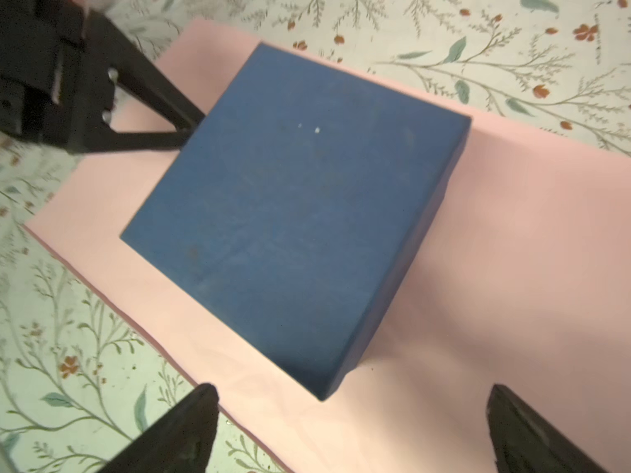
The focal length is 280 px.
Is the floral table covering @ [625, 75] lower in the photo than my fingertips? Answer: no
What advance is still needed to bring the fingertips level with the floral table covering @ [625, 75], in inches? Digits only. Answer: 6.5
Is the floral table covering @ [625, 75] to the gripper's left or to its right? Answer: right
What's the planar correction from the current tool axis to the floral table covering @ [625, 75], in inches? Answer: right 7.6 / up 3.9
